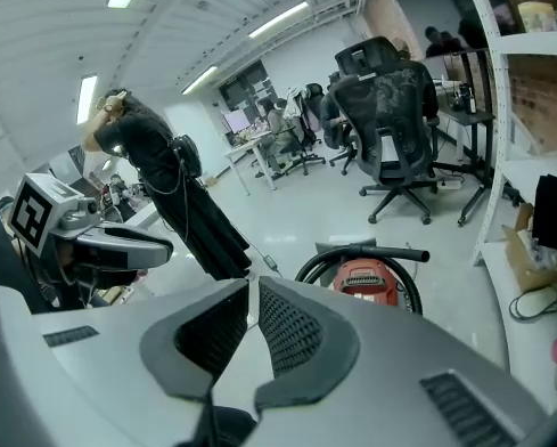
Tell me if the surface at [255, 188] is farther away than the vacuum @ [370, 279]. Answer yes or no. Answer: yes
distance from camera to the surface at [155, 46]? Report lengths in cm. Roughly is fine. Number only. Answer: 141
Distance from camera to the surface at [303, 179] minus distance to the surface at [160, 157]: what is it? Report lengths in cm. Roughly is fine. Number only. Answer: 166
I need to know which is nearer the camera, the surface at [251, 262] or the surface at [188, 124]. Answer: surface at [251, 262]
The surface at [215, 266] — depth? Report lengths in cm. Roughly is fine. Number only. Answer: 121
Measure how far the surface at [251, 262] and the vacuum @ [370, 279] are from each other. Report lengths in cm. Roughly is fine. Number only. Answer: 101
